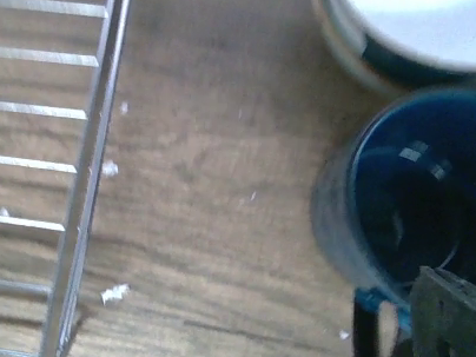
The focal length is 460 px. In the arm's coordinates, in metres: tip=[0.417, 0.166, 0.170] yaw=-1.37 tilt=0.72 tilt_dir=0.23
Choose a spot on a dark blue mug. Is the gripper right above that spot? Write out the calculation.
Dark blue mug: at (451, 183)
Going straight down, the gripper lands at: (203, 277)
Gap right in the picture ≈ 0.128 m
Gap up in the picture ≈ 0.046 m
Picture right, in the arm's axes = (cos(yaw), sin(yaw)) = (cos(-1.37), sin(-1.37)) = (0.199, -0.980)
Picture up, in the arm's axes = (-sin(yaw), cos(yaw)) = (0.980, 0.199)
Move = gap right × picture right + gap up × picture up = 0.128 × (0.199, -0.980) + 0.046 × (0.980, 0.199) = (0.071, -0.116) m
New position = tip + move = (0.417, 0.166) + (0.071, -0.116) = (0.488, 0.050) m
Distance to move = √(0.071² + (-0.116)²) = 0.136 m
Lined up (within 0.02 m)? 0.136 ≥ 0.02, so no
